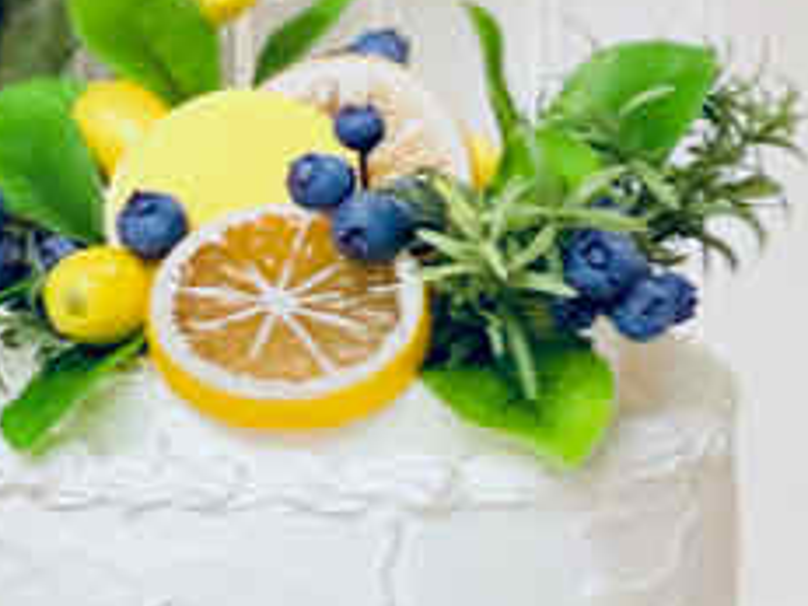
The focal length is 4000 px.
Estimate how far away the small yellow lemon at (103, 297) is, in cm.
91.6
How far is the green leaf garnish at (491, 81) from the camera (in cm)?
94.4
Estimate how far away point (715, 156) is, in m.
0.946
